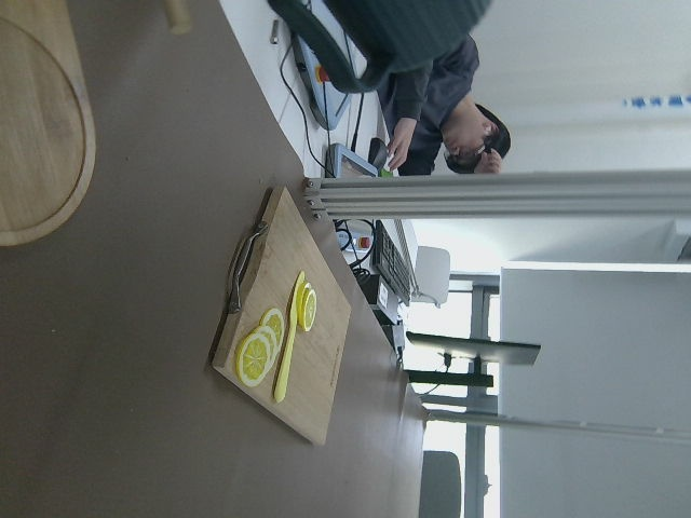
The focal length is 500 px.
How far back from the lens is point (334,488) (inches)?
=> It's roughly 33.6 inches from the lens.
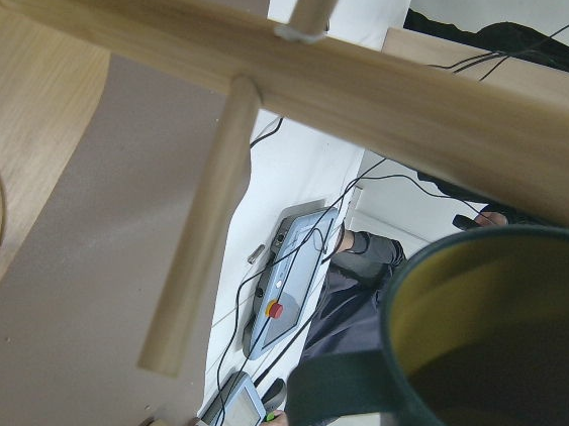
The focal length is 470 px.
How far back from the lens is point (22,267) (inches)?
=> It's roughly 9.7 inches from the lens.
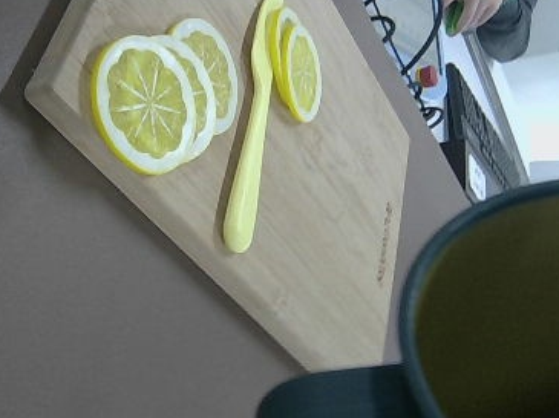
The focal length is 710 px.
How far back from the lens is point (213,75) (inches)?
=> It's roughly 13.8 inches from the lens.
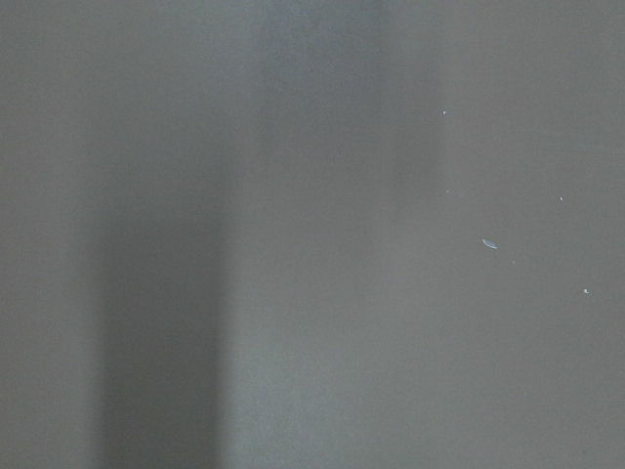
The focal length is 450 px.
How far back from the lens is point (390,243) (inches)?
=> It's roughly 14.4 inches from the lens.
